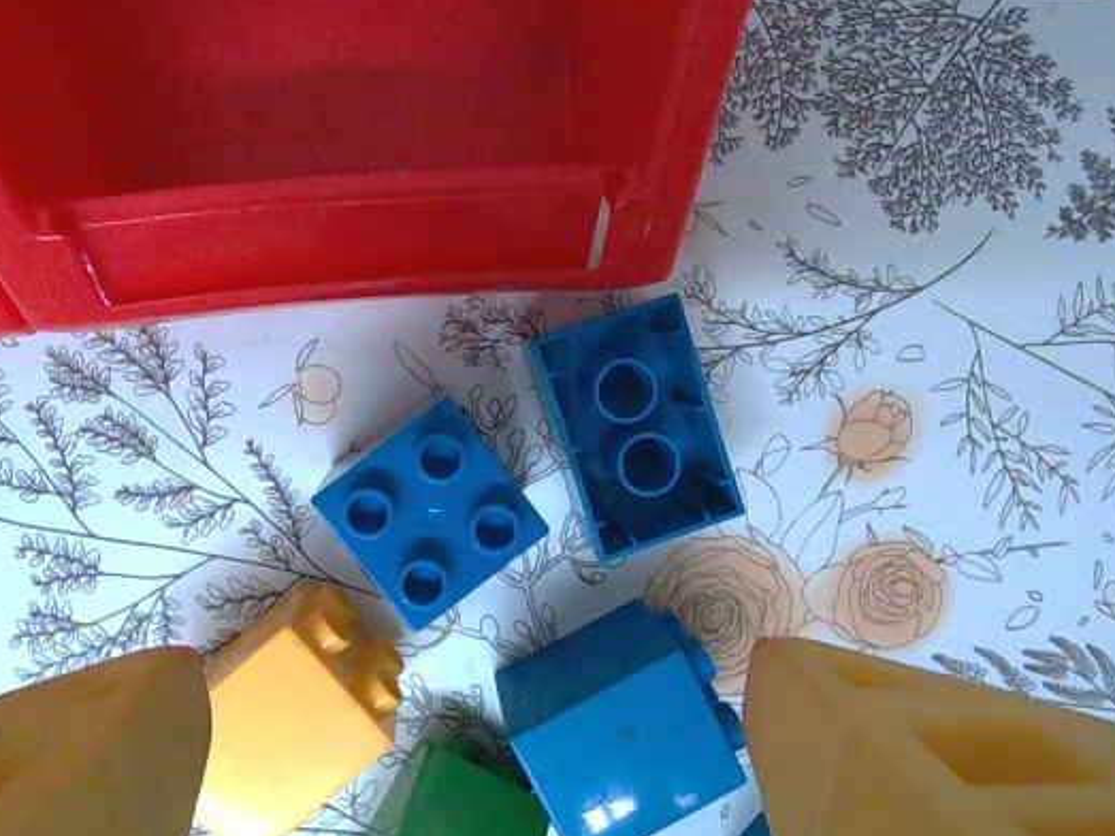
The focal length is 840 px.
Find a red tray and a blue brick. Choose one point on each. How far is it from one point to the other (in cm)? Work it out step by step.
Red tray: pixel (190, 84), depth ~ 17.8 cm
Blue brick: pixel (427, 506), depth ~ 15.1 cm
Offset across the image ~ 10.1 cm
Depth offset = 17.8 - 15.1 = 2.7 cm
Straight-line distance = sqrt(offset across the image**2 + depth offset**2) = sqrt(10.1**2 + 2.7**2) = 10.5 cm
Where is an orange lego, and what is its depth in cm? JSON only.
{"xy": [303, 692], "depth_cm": 15.8}
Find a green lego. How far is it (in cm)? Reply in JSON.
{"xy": [455, 820], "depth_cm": 17.2}
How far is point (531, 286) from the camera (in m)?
0.159
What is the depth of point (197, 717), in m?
0.090
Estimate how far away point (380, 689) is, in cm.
16.3
